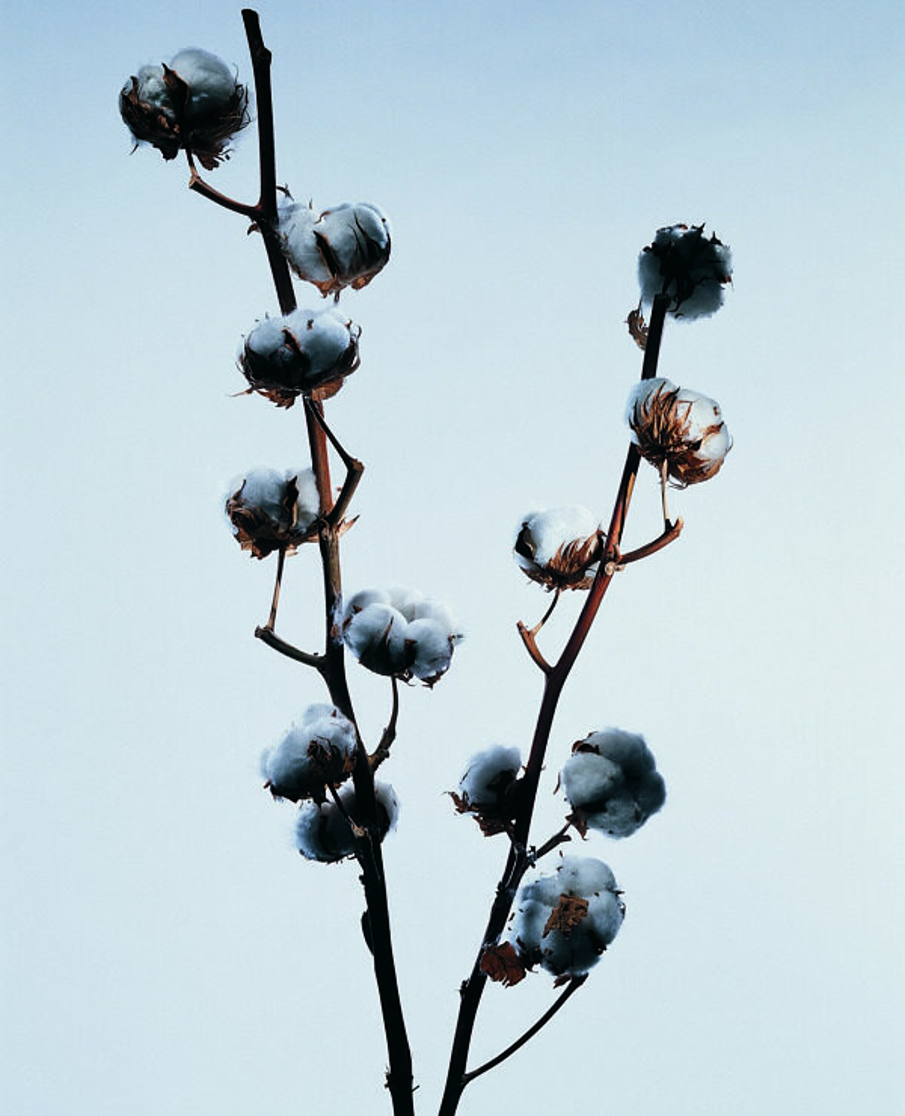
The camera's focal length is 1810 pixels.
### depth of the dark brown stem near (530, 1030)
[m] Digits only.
0.881

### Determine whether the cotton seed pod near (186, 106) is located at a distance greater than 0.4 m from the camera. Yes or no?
Yes.

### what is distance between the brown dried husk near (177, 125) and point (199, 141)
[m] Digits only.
0.017

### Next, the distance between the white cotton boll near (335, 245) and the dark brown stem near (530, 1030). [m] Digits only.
0.392

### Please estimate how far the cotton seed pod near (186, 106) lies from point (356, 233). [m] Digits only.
0.103

